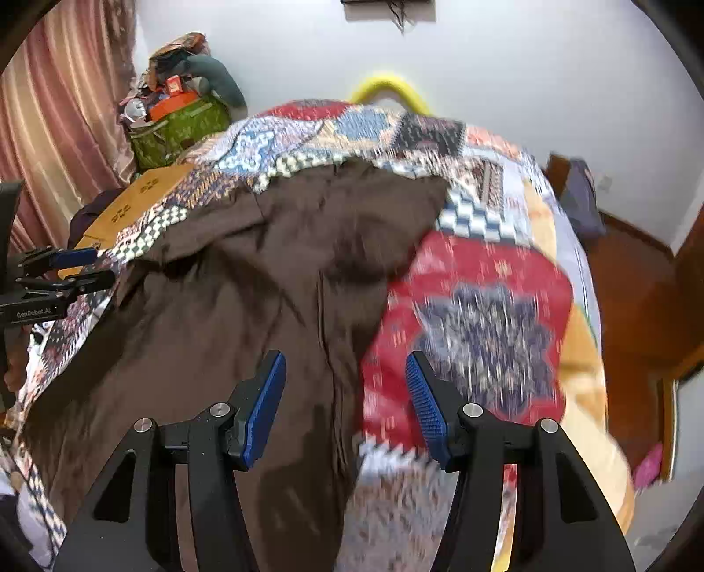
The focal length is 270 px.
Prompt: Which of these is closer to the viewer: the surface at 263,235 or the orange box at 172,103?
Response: the surface at 263,235

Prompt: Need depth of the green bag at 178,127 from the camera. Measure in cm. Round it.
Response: roughly 108 cm

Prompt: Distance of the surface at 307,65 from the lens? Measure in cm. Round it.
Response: roughly 104 cm

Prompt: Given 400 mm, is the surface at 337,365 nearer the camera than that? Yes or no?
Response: yes

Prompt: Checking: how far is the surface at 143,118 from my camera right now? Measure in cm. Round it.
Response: roughly 104 cm

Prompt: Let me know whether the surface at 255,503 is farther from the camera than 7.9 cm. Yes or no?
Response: yes

